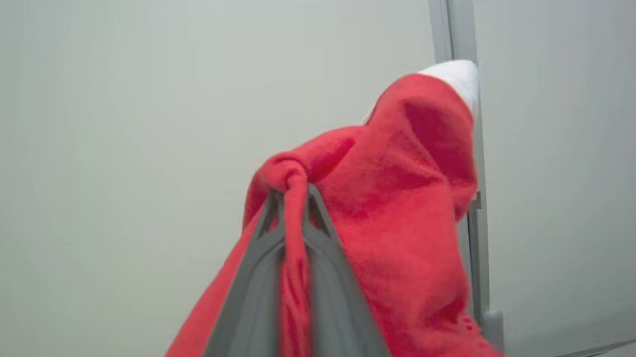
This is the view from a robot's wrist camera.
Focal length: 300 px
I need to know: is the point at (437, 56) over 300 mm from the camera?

yes

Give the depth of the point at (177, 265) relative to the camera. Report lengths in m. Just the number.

0.547

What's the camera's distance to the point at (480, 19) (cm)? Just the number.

46.8

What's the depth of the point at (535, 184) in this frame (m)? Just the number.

0.545

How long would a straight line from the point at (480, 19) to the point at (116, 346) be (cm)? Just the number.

92.6

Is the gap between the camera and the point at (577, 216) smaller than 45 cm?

no

